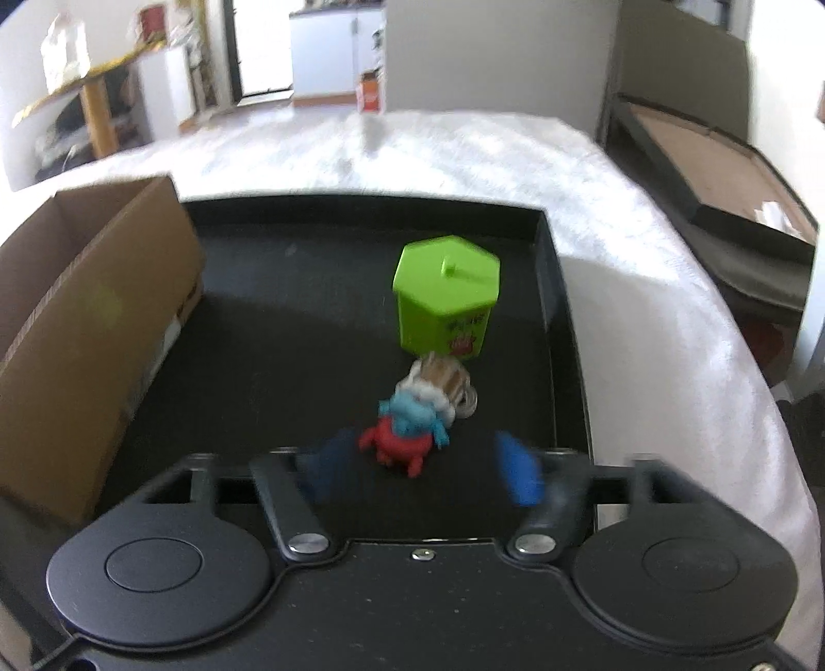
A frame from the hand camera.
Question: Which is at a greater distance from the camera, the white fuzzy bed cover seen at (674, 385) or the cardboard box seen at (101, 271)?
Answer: The white fuzzy bed cover, it's more distant.

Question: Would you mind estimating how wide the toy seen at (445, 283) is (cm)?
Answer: Something like 4.4 cm.

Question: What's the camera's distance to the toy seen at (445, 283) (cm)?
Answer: Its depth is about 17.2 cm.

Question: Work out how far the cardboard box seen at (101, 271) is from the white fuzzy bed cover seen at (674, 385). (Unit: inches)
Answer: Looks like 11.8 in.

